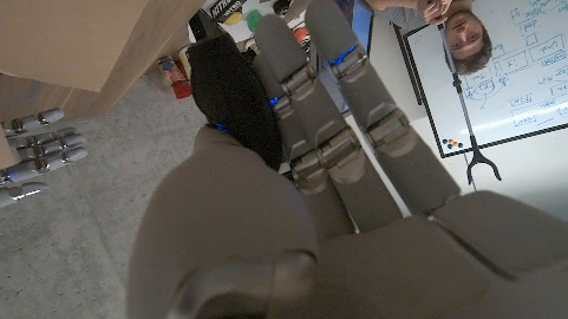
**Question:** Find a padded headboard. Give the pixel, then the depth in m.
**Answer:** No padded headboard visible

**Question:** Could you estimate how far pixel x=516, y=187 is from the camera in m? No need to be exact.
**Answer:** 1.7

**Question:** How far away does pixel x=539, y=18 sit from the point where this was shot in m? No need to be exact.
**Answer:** 1.4

